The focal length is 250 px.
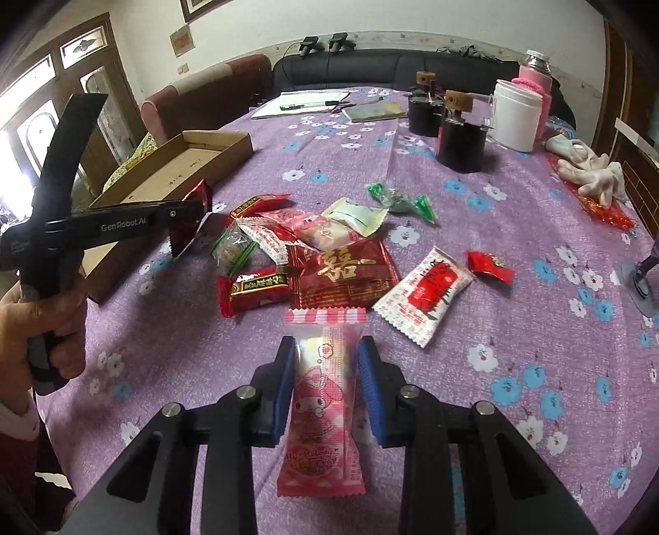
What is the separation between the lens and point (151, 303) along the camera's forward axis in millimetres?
189

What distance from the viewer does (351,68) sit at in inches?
41.15

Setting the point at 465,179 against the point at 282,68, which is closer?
the point at 465,179

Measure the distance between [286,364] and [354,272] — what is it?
8.0 centimetres

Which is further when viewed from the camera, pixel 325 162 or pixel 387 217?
pixel 325 162

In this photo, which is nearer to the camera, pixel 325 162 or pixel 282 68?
pixel 325 162

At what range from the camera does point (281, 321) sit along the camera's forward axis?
0.165 m

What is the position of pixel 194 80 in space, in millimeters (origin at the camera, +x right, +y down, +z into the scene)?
(-741, -1088, 934)

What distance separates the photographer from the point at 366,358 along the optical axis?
3.91 inches

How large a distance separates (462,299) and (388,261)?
0.193 feet

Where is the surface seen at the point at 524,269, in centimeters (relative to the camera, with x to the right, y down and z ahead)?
(16.1, -0.6, 16.1)

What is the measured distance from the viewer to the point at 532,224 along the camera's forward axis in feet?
0.614

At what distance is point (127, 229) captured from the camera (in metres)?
0.113

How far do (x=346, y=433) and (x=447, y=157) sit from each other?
11.05 inches

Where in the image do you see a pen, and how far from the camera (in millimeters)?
(305, 103), 459 millimeters

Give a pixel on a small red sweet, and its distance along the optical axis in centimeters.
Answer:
(490,266), 15.2 centimeters

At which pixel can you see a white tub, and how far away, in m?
[517,115], 0.237 m

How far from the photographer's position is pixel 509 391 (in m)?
0.113

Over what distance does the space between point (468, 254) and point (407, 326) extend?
0.245ft

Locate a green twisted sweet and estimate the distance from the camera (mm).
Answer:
(400,200), 203 mm

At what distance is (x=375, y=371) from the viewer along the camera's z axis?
89mm

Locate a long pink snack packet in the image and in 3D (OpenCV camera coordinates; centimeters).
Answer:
(323,395), at (-0.2, 5.0, 9.8)

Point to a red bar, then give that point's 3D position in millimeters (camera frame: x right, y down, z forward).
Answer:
(255, 288), at (-48, 8, 164)
